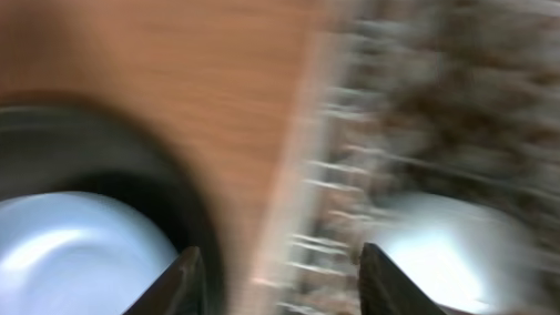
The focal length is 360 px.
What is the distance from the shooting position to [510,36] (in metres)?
0.30

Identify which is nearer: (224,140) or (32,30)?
(224,140)

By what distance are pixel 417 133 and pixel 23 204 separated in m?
0.35

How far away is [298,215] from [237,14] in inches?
7.81

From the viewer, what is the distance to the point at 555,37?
29.3 centimetres

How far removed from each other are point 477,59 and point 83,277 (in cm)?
38.4

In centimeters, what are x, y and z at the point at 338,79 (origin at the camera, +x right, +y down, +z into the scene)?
(5.3, -7.0, 31.9)

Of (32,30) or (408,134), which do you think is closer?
(408,134)

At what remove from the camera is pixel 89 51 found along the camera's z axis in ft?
1.14

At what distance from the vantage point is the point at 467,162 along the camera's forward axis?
0.29 meters

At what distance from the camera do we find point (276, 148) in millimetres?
318

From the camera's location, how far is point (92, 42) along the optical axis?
1.141ft

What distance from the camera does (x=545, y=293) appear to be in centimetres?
27.0

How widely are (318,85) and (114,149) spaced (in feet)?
0.63

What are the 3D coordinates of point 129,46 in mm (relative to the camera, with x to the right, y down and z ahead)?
(-145, -107, 345)

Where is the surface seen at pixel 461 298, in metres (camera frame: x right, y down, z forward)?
(0.141, 0.109, 0.277)

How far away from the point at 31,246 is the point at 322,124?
270 millimetres

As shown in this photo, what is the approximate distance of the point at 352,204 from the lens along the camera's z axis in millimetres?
298

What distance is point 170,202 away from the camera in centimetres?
31.3

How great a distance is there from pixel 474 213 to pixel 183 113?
0.861 feet

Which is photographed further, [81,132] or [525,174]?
[81,132]
